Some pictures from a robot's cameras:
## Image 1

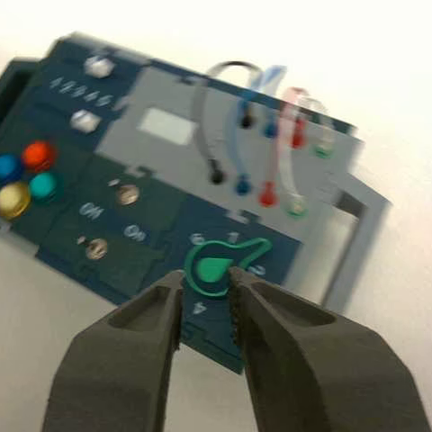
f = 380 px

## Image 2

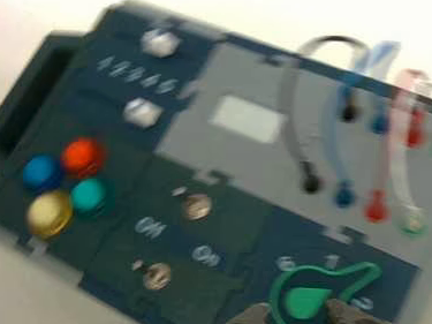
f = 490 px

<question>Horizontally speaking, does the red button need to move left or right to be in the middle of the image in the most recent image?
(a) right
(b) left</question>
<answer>a</answer>
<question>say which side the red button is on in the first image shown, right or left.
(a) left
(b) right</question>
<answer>a</answer>
